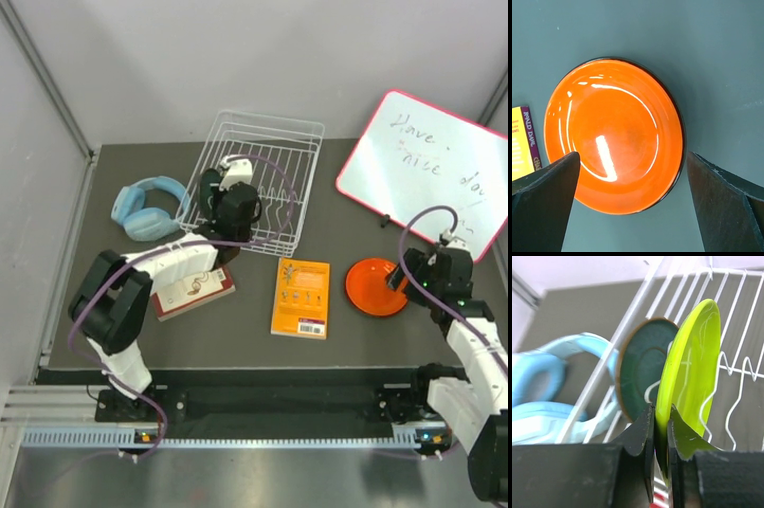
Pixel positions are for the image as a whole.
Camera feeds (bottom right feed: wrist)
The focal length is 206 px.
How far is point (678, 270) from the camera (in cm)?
40.9
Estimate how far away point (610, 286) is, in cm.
46.7
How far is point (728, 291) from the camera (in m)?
0.367
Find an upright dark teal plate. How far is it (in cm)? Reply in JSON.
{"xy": [639, 374], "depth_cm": 24.7}
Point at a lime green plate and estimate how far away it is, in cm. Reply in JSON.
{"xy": [691, 361], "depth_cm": 18.0}
